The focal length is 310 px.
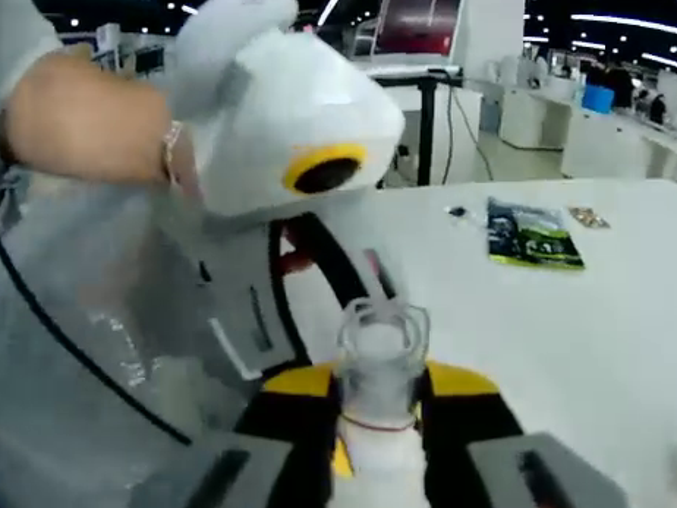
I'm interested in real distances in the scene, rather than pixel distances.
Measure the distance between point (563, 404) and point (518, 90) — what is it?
3.717 metres

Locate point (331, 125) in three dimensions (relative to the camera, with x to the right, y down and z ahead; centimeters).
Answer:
(-0.2, -3.7, 8.2)

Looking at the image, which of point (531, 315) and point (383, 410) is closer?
point (383, 410)

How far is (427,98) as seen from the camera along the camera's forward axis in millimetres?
639

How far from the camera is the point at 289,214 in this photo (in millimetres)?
129

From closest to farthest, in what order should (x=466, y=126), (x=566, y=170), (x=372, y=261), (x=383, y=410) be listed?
(x=383, y=410) → (x=372, y=261) → (x=466, y=126) → (x=566, y=170)

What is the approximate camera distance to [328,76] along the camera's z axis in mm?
83

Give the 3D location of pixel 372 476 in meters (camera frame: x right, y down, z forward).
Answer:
(0.015, 0.132, 0.145)

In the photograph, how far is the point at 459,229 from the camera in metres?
0.353

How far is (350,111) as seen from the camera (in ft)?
0.273

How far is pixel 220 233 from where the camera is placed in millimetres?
121

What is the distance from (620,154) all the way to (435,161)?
64.48 inches

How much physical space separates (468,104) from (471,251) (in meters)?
1.772

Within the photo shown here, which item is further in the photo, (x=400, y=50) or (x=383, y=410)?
(x=400, y=50)

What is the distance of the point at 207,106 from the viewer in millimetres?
88

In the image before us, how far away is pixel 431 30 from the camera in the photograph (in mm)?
442

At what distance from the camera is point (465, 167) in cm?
194.1

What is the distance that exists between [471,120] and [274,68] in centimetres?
203.2

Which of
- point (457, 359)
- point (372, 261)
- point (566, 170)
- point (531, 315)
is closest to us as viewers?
point (372, 261)

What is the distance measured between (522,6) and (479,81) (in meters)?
1.528

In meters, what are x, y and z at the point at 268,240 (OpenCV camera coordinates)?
(-0.030, -0.005, 0.128)

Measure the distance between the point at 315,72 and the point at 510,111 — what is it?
3844mm

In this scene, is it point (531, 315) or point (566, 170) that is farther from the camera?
point (566, 170)
